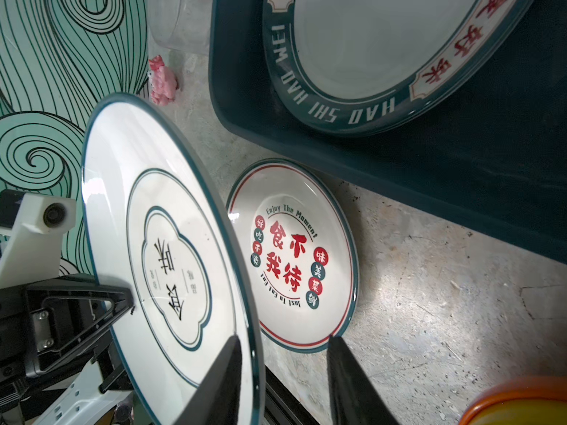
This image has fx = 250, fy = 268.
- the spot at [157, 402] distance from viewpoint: 7.6 inches.
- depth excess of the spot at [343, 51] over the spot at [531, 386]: 2.9 inches.
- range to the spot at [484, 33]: 4.9 inches.
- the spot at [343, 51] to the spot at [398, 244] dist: 6.0 inches.
